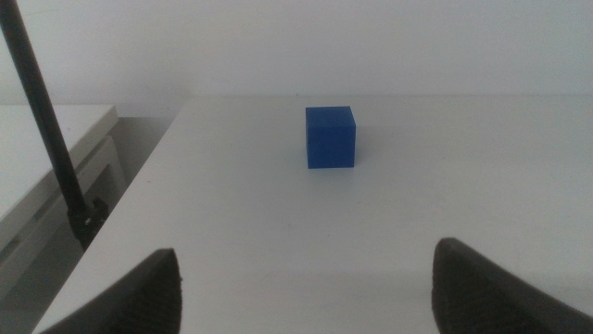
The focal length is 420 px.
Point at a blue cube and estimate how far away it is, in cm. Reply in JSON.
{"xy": [330, 120], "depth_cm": 43.7}
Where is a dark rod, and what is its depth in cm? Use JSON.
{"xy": [11, 19], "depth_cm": 38.3}
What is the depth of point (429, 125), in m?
0.540
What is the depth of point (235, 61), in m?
0.615
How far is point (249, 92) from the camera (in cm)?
63.8
